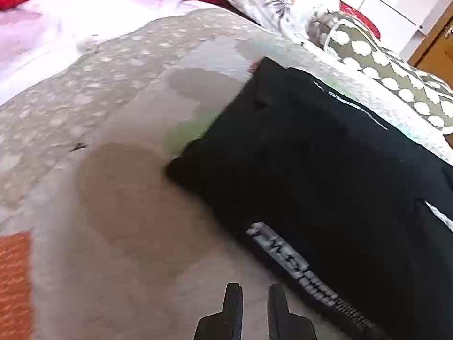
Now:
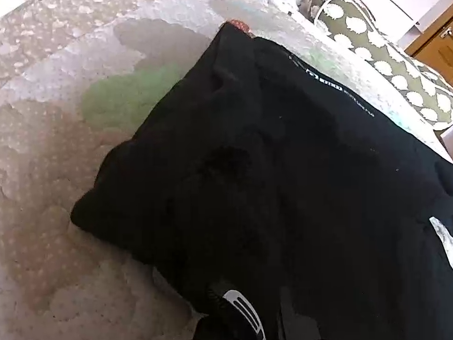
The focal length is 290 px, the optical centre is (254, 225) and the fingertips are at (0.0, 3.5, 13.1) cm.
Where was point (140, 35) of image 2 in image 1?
[189, 84]
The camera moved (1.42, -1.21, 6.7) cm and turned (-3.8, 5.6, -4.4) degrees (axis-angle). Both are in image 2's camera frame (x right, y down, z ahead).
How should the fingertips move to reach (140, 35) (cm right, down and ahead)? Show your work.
In image 1: (189, 84)
Lens distortion: too large to triangulate
Estimated depth: about 19.7 cm
Right of the camera: about -9.9 cm
Down from the camera: about -16.5 cm
Offset = (right, down, depth) - fingertips = (-9.9, -16.5, 19.7) - (0.0, 3.5, 13.1) = (-9.9, -20.0, 6.6) cm
Between the fingers? no
